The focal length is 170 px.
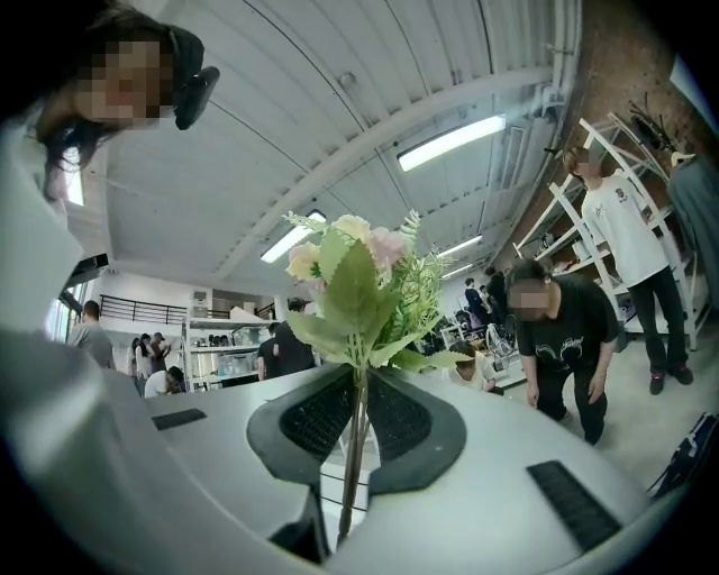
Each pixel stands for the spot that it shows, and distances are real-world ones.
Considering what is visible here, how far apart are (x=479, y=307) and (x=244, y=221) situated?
4941 millimetres

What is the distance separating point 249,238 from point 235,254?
503mm

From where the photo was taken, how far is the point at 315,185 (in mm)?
1667

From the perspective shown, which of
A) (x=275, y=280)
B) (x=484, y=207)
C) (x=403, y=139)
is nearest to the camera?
(x=403, y=139)

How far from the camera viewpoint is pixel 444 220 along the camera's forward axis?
3216 millimetres

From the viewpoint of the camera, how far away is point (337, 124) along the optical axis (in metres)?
1.223

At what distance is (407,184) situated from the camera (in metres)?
2.165

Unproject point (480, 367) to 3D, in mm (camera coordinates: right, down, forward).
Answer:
(899, 666, 1055)

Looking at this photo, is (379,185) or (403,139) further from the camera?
(379,185)

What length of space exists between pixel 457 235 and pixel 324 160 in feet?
12.225

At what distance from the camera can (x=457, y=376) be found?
107.2cm

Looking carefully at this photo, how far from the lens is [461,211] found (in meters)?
3.019

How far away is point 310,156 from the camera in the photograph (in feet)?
4.812

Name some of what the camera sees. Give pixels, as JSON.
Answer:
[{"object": "bouquet", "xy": [361, 280]}, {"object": "stems", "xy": [353, 450]}]

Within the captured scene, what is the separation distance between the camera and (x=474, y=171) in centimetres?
207.0

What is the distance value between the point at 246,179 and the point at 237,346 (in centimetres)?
237.9

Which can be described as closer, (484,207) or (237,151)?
(237,151)

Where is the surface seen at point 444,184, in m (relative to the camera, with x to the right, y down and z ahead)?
(1.276, -1.490, 2.285)
